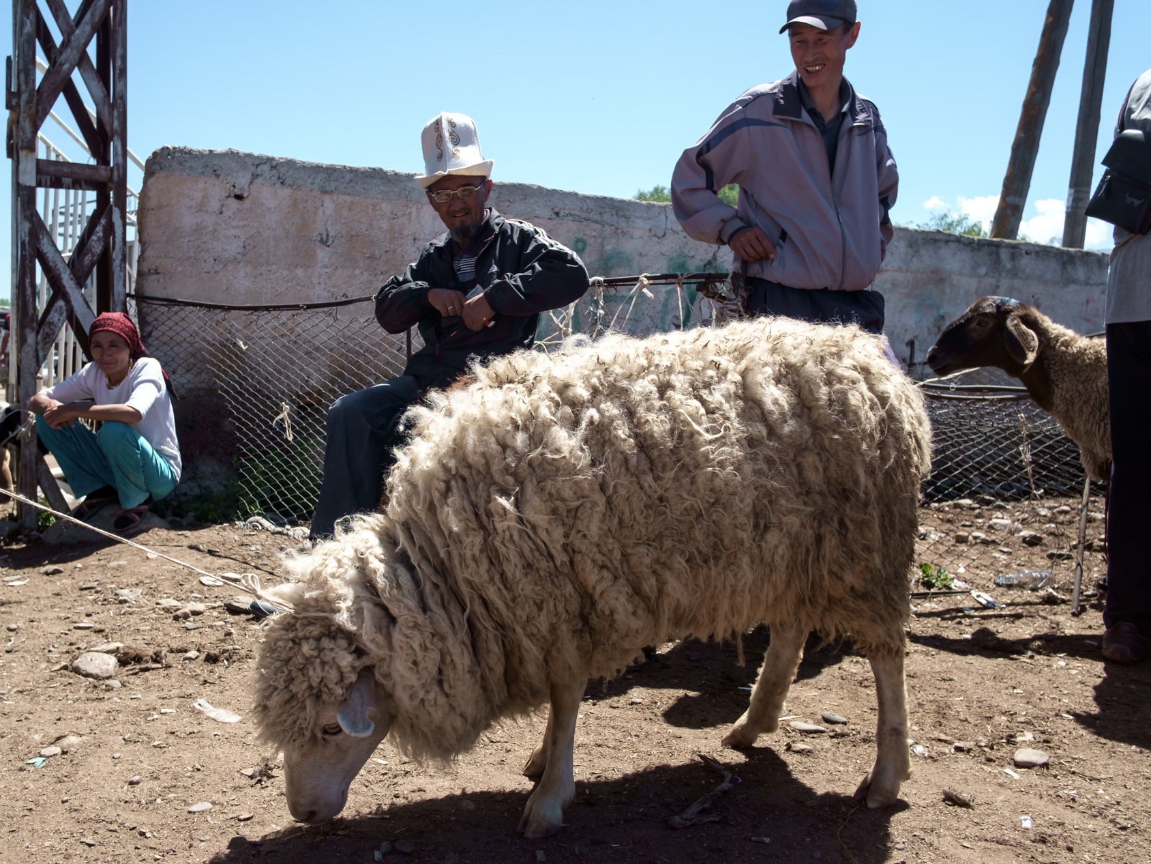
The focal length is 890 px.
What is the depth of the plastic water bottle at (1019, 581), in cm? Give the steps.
Edge pixels: (994, 579), (1048, 579)
Physical size ≈ 29.5 cm
Size in the image = 1048 - 994 = 54 px
Depth = focal length · physical size / size in the image = 890 · 29.5 / 54 = 486.2 cm
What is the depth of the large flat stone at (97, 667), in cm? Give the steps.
Edge pixels: (72, 662), (117, 670)
Physical size ≈ 18.8 cm
Size in the image = √((117 - 72)² + (670 - 662)²) = 46 px
Depth = focal length · physical size / size in the image = 890 · 18.8 / 46 = 363.7 cm
